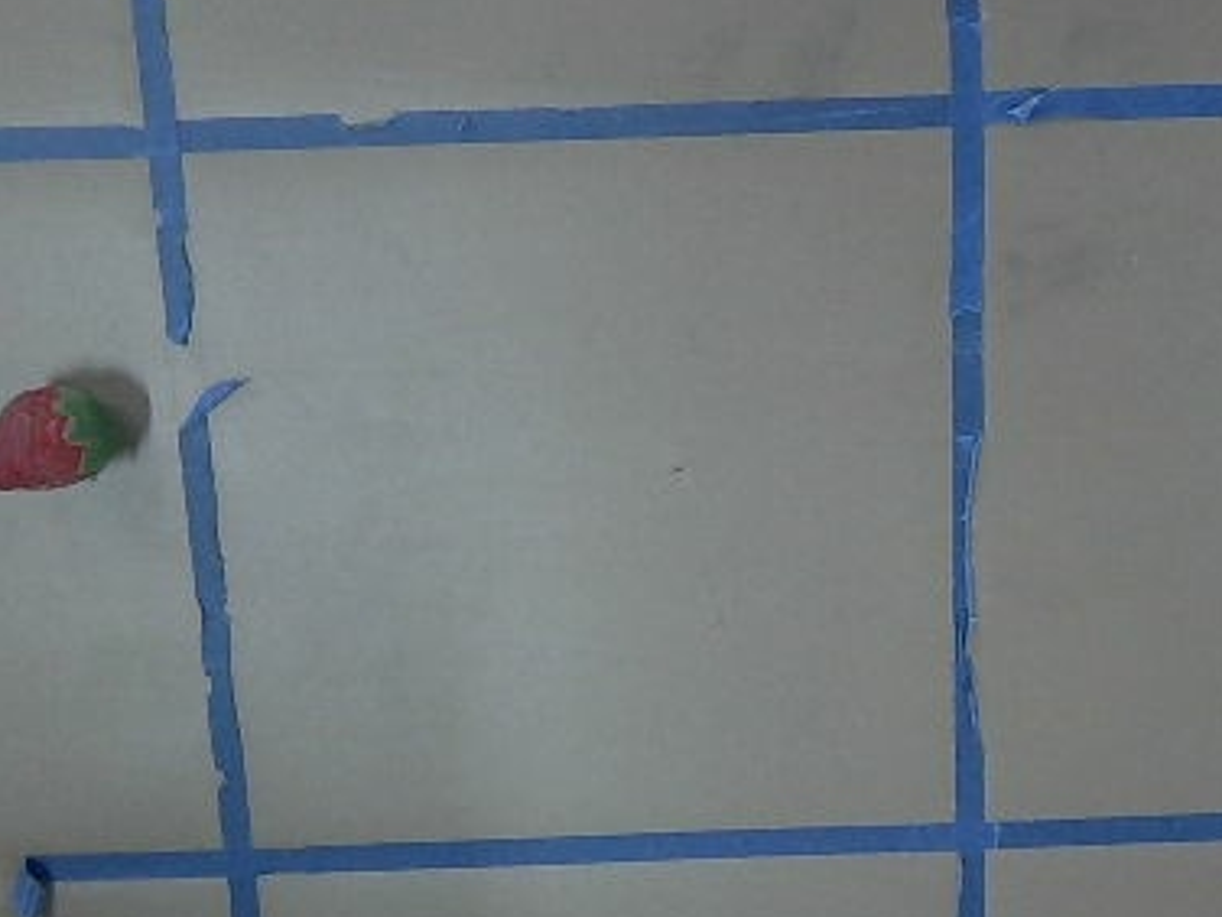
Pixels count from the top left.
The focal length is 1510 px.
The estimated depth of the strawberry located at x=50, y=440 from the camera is 44.7 centimeters.
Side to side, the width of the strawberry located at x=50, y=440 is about 3.7 centimeters.
